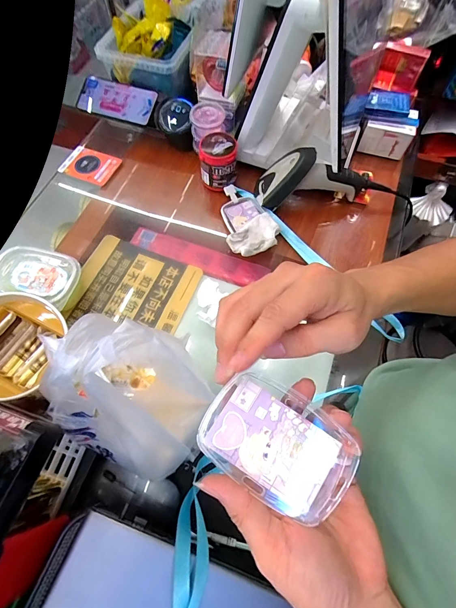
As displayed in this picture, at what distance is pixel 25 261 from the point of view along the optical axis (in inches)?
17.85

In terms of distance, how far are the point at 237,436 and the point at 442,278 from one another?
0.742 feet

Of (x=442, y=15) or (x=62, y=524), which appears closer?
(x=62, y=524)

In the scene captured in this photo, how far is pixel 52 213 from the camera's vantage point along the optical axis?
6.616 ft

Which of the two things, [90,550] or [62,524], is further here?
[62,524]

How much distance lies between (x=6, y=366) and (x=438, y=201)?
1100mm

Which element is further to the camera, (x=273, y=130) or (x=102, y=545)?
(x=273, y=130)

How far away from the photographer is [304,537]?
190mm

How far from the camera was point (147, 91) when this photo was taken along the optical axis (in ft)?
1.897

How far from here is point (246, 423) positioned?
0.220 meters

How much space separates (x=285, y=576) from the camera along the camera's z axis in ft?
0.588

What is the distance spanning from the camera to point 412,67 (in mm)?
630

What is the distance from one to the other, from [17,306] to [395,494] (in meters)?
0.461

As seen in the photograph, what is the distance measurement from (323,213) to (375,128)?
7.31 inches

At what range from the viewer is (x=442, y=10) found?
27.61 inches

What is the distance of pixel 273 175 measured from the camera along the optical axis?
20.28 inches

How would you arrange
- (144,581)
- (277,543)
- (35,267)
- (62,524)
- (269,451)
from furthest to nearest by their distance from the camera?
(35,267), (62,524), (144,581), (269,451), (277,543)

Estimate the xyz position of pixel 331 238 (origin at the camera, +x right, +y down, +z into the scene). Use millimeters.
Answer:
(183, -116, 544)

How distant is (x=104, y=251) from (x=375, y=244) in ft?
1.583

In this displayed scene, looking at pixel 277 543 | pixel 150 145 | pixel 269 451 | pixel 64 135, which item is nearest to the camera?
pixel 277 543

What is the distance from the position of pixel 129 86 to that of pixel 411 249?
973 mm

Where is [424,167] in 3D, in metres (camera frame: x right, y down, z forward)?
(0.552, -0.383, 0.864)

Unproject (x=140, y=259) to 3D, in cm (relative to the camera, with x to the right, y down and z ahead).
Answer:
(-15.8, -7.9, 55.3)
